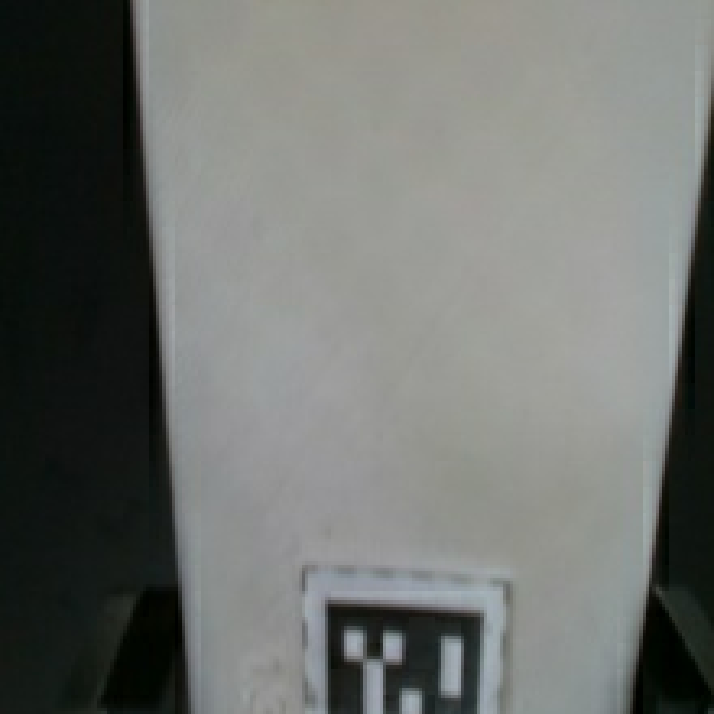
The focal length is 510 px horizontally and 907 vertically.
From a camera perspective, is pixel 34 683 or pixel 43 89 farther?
pixel 34 683

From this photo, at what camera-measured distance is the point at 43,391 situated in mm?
225

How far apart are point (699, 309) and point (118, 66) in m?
0.27

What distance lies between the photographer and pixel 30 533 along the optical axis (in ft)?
0.77

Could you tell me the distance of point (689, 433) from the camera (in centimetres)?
26.6

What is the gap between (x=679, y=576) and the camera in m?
0.28

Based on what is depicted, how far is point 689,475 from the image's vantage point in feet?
0.89

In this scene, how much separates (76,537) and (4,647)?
48 mm

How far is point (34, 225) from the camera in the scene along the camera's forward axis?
0.21 meters

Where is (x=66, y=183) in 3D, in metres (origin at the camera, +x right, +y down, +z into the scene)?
(-0.118, -0.040, 0.210)

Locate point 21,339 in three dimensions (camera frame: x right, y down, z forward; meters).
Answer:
(-0.142, -0.004, 0.219)

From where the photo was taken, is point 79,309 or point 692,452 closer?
point 79,309

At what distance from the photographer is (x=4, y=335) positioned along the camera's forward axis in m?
0.22

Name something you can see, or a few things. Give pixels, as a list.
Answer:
- slab (400, 319)

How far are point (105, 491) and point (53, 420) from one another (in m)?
0.03

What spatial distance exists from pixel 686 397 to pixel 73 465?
0.30 meters

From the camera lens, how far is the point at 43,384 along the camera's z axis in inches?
8.83
